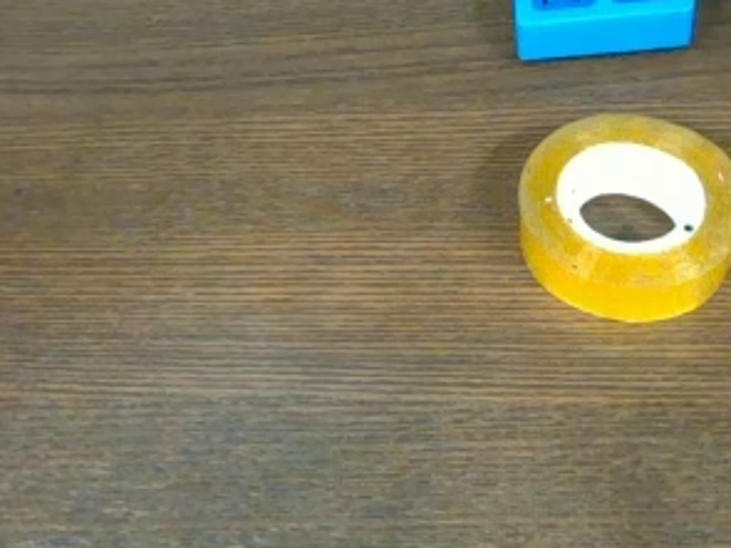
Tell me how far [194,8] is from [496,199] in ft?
0.45

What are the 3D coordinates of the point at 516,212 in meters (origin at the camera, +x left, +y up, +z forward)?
(-0.043, 0.017, 0.225)

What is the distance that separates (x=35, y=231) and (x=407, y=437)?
0.14 meters

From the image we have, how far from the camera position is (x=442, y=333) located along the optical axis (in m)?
0.21

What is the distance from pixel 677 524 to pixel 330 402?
89 mm

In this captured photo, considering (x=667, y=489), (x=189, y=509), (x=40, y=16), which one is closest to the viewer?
(x=667, y=489)

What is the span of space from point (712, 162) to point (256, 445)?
13.6 centimetres

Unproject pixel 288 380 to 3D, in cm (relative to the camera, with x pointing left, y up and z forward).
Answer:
(1.9, -2.8, 21.3)

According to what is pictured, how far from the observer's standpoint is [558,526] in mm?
179

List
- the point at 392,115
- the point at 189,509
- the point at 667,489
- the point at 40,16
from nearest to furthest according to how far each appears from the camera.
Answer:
1. the point at 667,489
2. the point at 189,509
3. the point at 392,115
4. the point at 40,16

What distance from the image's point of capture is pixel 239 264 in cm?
23.5

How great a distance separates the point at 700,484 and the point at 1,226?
0.705 ft

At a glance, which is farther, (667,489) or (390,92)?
(390,92)

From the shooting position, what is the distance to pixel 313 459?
20.0 cm

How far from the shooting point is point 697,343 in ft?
0.63

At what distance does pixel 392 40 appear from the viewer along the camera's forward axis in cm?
26.8

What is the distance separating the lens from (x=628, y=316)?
0.20m

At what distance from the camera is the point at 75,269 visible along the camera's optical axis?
24.6 cm

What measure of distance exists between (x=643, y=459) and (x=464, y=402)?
1.79 inches

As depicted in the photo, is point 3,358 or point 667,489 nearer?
point 667,489

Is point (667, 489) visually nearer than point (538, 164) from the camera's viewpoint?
Yes

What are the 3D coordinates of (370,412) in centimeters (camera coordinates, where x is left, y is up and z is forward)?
(-0.2, -3.5, 20.3)

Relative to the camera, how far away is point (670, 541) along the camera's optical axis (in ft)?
0.56
